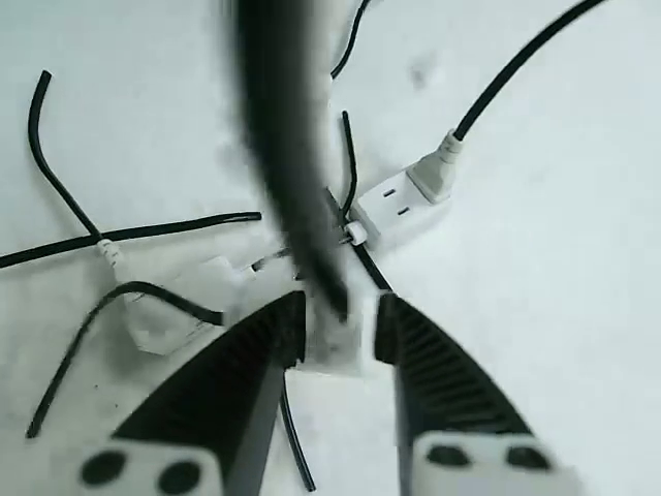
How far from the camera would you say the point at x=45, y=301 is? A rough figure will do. 23 centimeters
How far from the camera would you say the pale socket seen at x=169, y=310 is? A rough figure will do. 20 centimeters
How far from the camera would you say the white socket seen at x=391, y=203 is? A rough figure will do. 23 centimeters
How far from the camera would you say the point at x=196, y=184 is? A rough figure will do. 26 centimeters
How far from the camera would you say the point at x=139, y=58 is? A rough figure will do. 29 centimeters
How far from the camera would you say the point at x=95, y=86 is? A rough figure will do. 28 centimeters
